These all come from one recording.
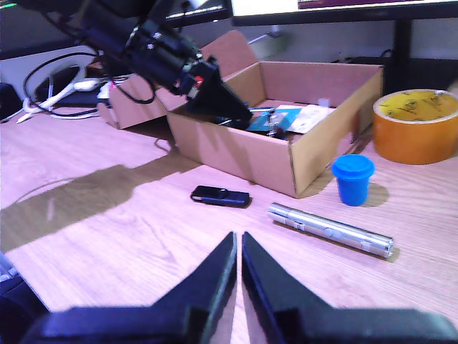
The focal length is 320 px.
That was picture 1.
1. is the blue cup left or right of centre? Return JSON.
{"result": "right"}
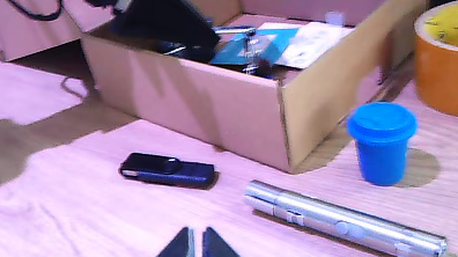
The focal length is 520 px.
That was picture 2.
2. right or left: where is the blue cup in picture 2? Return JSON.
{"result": "right"}
